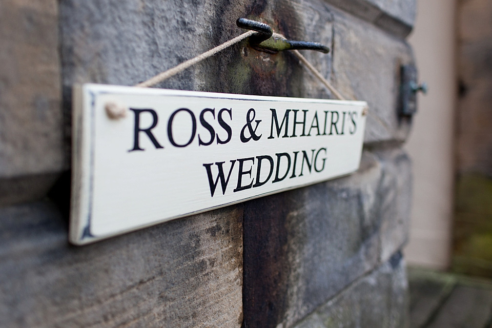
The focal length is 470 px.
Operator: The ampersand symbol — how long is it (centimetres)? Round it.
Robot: Along its longest axis, the ampersand symbol measures 3 centimetres.
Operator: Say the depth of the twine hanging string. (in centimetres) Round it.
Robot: Measured from the camera, the twine hanging string is 46 centimetres away.
